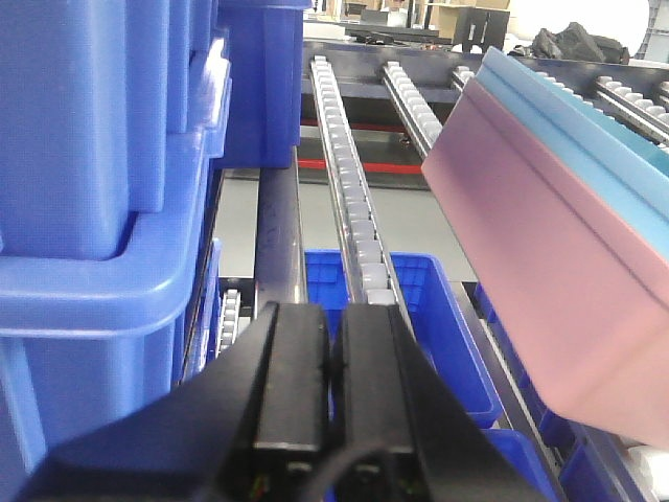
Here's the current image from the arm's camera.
Prompt: Is the spot at pixel (390, 358) more than 4.3 centimeters from where the picture was taken?
Response: yes

Prompt: What distance separates the spot at pixel (598, 150) from the camera? Use a full sentence.
Response: The depth of the spot at pixel (598, 150) is 31.3 centimeters.

Prompt: The spot at pixel (373, 64) is further than the spot at pixel (584, 397) by how much? Use a full sentence.
Response: The extra depth of the spot at pixel (373, 64) over the spot at pixel (584, 397) is 90.0 centimeters.

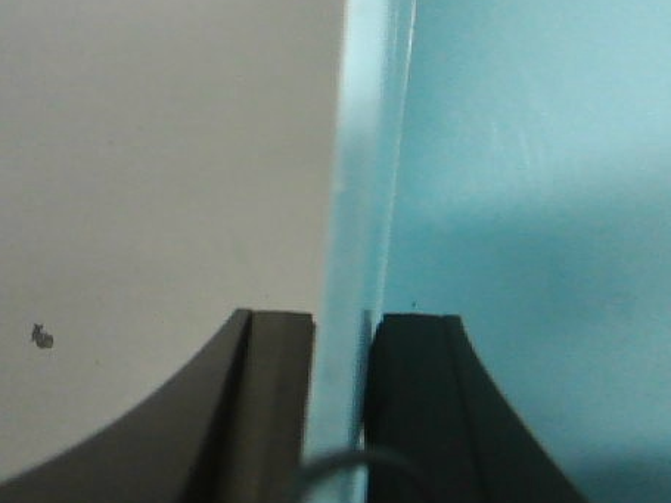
Prompt: Is the spot at pixel (149, 425) more than 18 centimeters from where the picture was taken?
Response: no

Prompt: What distance separates the spot at pixel (477, 449) from the camera? Use a full sentence.
Response: The depth of the spot at pixel (477, 449) is 8.2 centimeters.

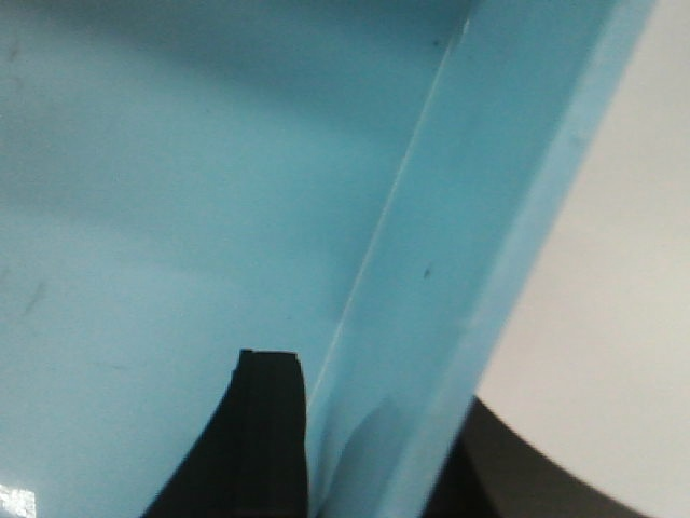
Prompt: Is the spot at pixel (259, 477) more than 10 centimeters from where the picture was taken?
Response: no

Prompt: What distance separates the spot at pixel (684, 222) from the camera? Use a full sentence.
Response: The depth of the spot at pixel (684, 222) is 19.8 centimeters.

